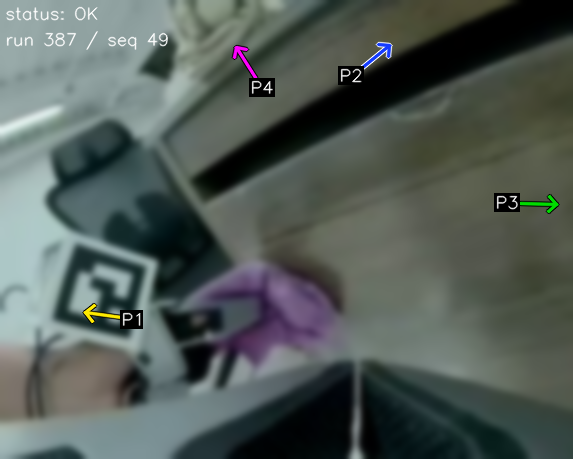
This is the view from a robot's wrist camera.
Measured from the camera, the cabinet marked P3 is 16.2 centimeters away.
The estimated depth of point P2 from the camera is 16.6 centimeters.
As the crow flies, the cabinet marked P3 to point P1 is 32.6 centimeters.
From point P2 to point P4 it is 11.4 centimeters.
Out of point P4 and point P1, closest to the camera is point P1.
